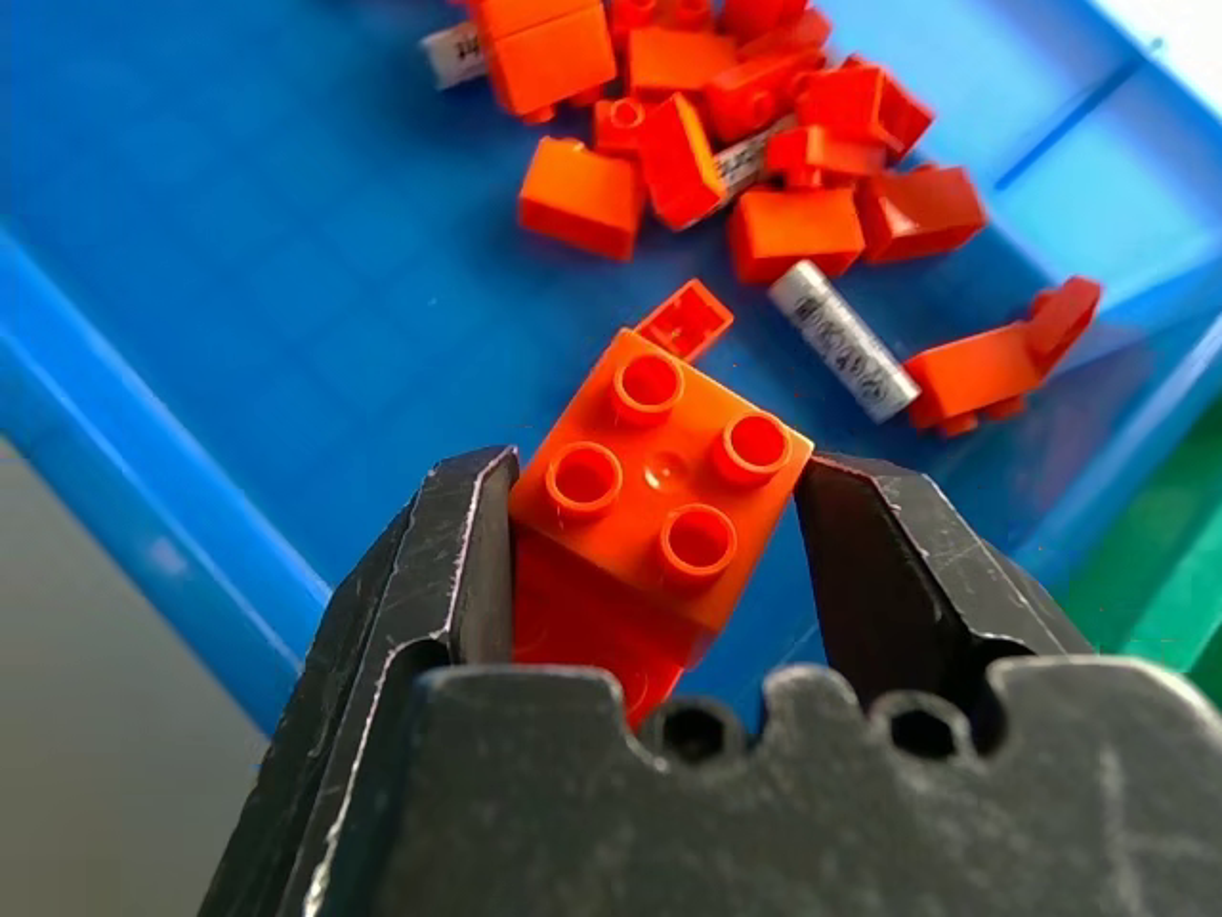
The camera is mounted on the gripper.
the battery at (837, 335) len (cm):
4.6
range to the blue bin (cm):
18.4
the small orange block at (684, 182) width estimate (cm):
1.7
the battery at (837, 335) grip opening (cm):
1.3
